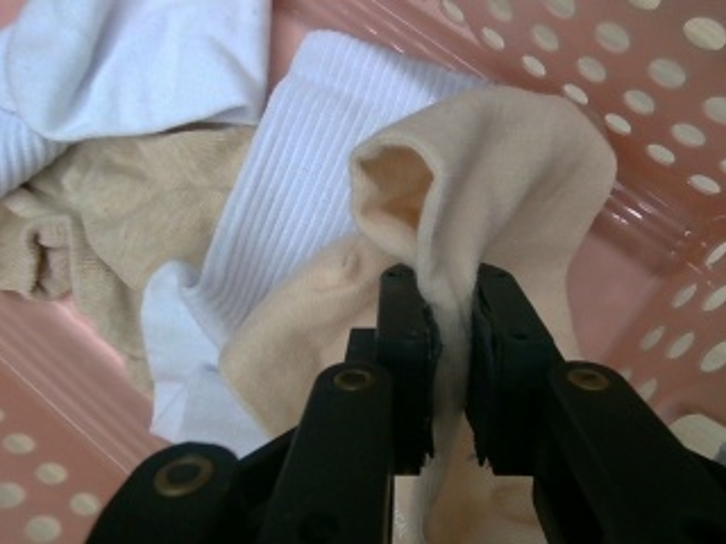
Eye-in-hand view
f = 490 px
Give the depth of point <80, 422> relative to the camera.
=> 18.6 centimetres
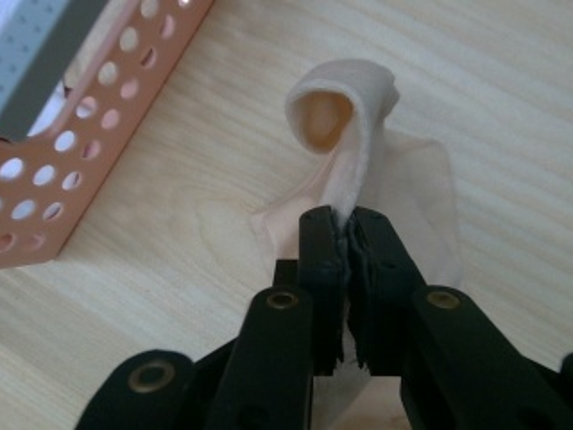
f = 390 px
Give the depth of point <487, 65> relative to the camera.
=> 16.6 centimetres
